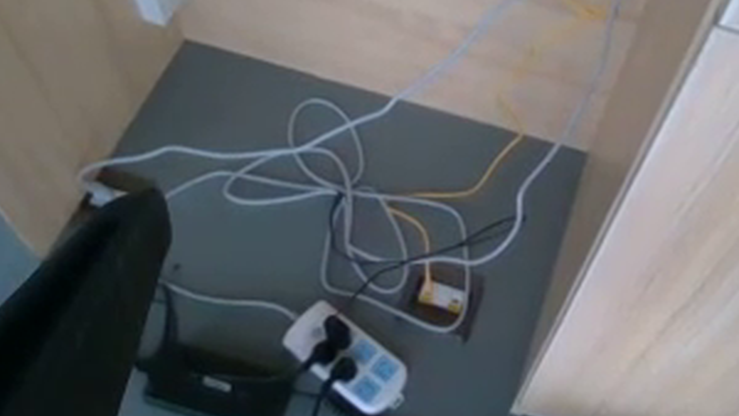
Q1. From this vantage point, how far off is the spot at [75, 193]?
A1. 119.2 centimetres

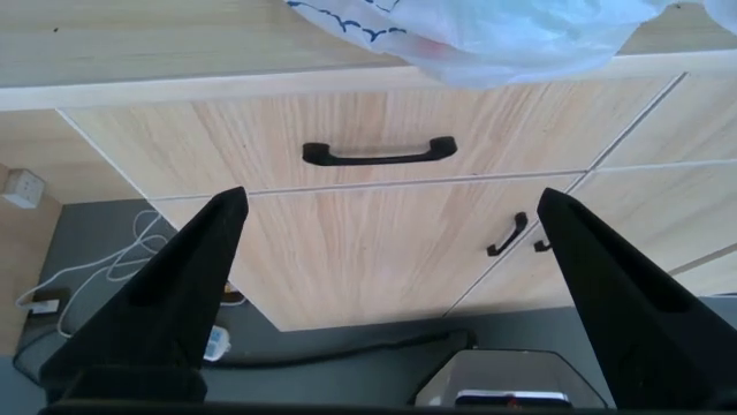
Q2. From this vantage point, how far off is the spot at [441, 129]?
A2. 31.3 centimetres

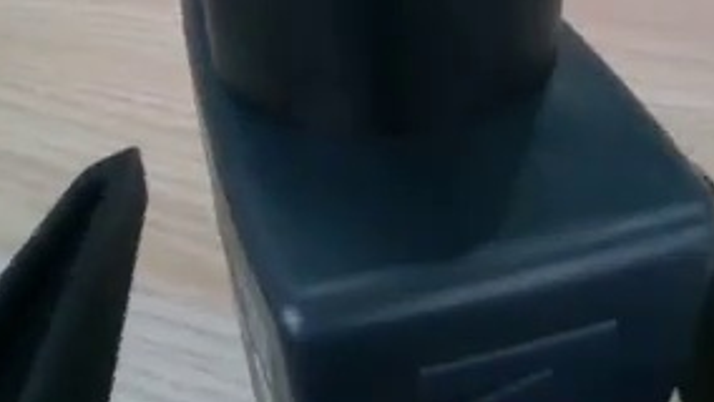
Q3. From this vantage point, how far off is the spot at [49, 81]?
A3. 26.8 centimetres

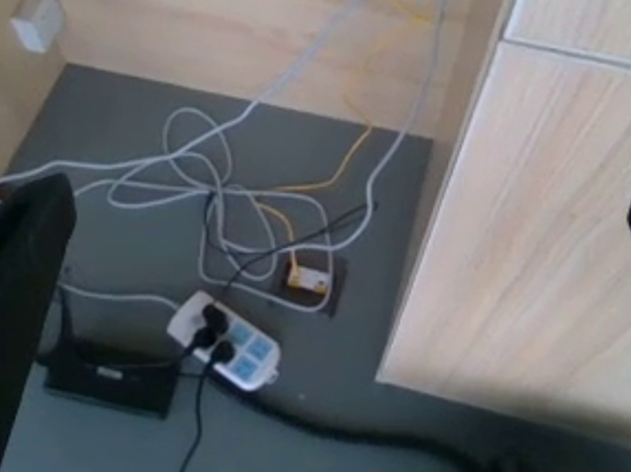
Q4. From this vantage point, how far off is the spot at [225, 326]?
A4. 105.6 centimetres

